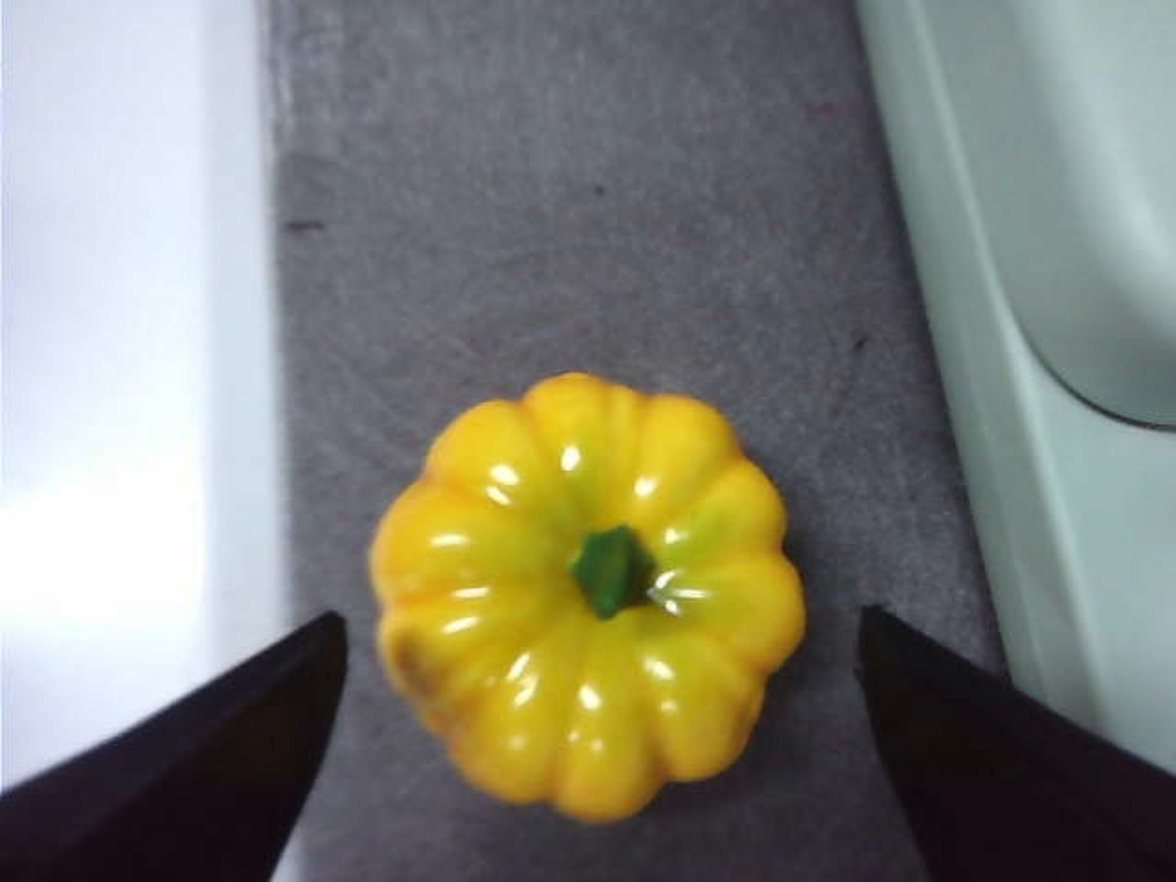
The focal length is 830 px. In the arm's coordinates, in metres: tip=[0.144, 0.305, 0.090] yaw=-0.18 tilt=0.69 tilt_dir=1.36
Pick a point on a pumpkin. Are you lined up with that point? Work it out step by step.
Pumpkin: at (588, 592)
Where the gripper would land, going straight down: (604, 645)
Gap right in the image ≈ -0.002 m
Gap up in the image ≈ 0.008 m
Image right, in the arm's axes = (cos(yaw), sin(yaw)) = (cos(-0.18), sin(-0.18)) = (0.984, -0.179)
Image up, in the arm's axes = (-sin(yaw), cos(yaw)) = (0.179, 0.984)
Move = gap right × image right + gap up × image up = -0.002 × (0.984, -0.179) + 0.008 × (0.179, 0.984) = (-0.001, 0.008) m
Goal = tip + move = (0.144, 0.305) + (-0.001, 0.008) = (0.143, 0.313) m
Distance to move = √((-0.001)² + 0.008²) = 0.008 m
Lined up (within 0.02 m)? 0.008 < 0.02, so yes
